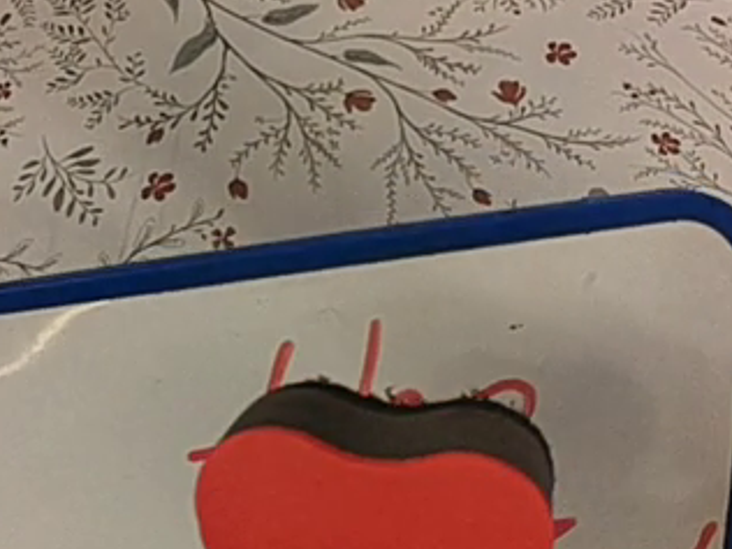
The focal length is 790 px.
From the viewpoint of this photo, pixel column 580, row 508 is 16cm away.
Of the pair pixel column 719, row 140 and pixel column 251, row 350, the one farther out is pixel column 719, row 140.
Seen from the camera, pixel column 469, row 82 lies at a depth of 38cm.
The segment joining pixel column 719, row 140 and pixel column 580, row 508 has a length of 27cm.
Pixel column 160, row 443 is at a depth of 15cm.
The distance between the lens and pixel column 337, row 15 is 41cm.
